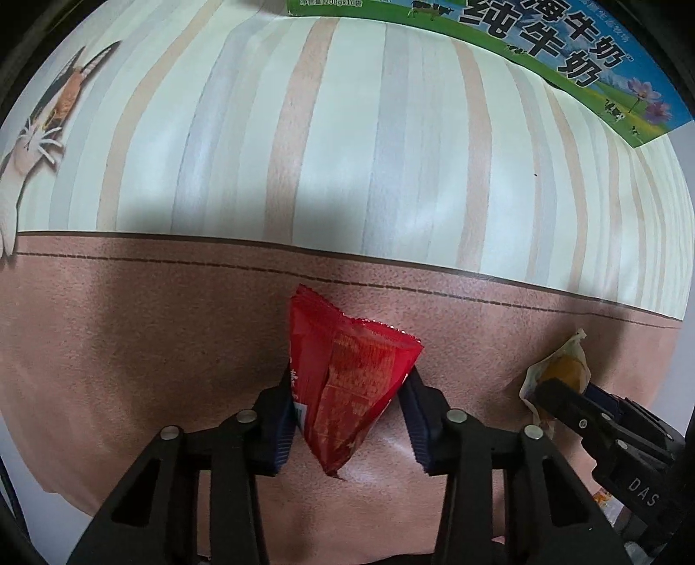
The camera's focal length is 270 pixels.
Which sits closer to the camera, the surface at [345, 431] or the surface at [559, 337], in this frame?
The surface at [345, 431].
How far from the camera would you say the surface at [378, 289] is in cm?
Roughly 10.8 centimetres.
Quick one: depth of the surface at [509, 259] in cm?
Roughly 11.0 centimetres.
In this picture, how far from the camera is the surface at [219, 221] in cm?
Roughly 9.9 centimetres.
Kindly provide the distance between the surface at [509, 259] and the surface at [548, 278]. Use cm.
Roughly 3.3 centimetres.
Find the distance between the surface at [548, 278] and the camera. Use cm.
Roughly 11.5 centimetres.
